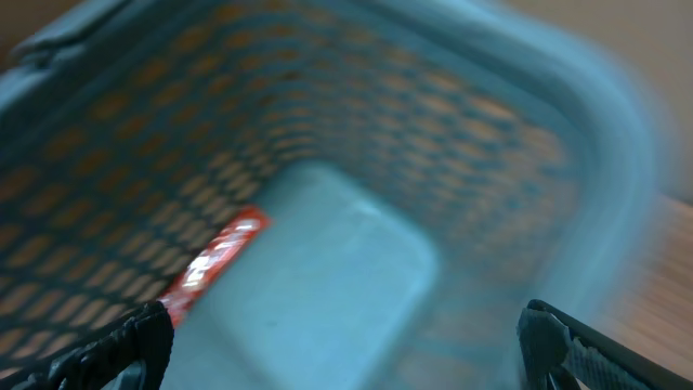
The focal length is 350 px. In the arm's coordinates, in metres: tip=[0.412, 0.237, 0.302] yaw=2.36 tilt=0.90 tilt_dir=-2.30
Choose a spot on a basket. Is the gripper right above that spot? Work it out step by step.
Basket: pixel (191, 107)
Going straight down, the gripper lands at: (365, 349)
Offset right in the picture ~ -0.136 m
Offset up in the picture ~ 0.178 m
Picture right, in the arm's axes = (cos(yaw), sin(yaw)) = (cos(2.36), sin(2.36)) = (-0.710, 0.704)
Picture up, in the arm's axes = (-sin(yaw), cos(yaw)) = (-0.704, -0.710)
Move = offset right * picture right + offset up * picture up = -0.136 * (-0.710, 0.704) + 0.178 * (-0.704, -0.710) = (-0.029, -0.222) m
New position = tip + move = (0.412, 0.237) + (-0.029, -0.222) = (0.383, 0.015) m
Length of the move = sqrt((-0.029)**2 + (-0.222)**2) = 0.224 m
Lined up (within 0.02 m)? 0.224 >= 0.02, so no
